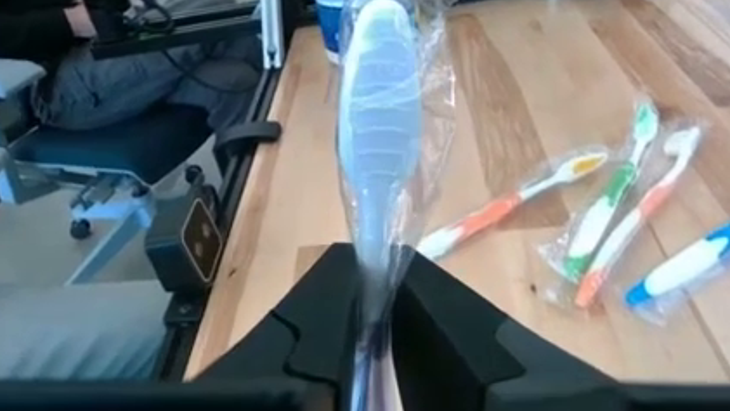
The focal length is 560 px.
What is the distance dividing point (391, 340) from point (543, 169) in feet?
1.126

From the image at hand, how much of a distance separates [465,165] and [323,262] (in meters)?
0.348

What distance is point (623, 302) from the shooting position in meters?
0.317

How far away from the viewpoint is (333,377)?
61 mm

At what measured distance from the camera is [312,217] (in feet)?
1.342

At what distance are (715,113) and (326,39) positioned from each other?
0.351 m

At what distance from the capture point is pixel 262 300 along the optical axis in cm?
35.3

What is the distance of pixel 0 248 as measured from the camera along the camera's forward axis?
1.845m

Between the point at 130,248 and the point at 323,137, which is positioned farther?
the point at 130,248

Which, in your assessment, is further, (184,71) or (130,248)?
(130,248)

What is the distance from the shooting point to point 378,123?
3.89 inches

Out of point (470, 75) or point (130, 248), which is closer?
point (470, 75)

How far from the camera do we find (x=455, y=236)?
372mm

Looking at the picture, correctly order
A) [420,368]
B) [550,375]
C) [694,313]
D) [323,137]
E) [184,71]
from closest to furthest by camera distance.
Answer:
1. [550,375]
2. [420,368]
3. [694,313]
4. [323,137]
5. [184,71]

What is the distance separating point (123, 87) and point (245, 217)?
93.8 cm

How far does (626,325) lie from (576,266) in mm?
44

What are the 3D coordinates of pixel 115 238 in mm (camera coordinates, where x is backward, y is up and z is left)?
(-1610, -97, 737)

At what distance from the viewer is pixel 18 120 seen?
124.5cm

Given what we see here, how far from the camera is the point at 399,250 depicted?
98 mm

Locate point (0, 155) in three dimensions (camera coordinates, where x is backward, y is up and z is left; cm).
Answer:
(-69.2, 6.5, 47.6)

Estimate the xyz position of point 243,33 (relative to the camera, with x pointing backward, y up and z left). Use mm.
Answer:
(-709, 223, 158)

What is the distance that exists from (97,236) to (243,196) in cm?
158.9

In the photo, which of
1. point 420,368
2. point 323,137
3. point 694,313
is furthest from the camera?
point 323,137
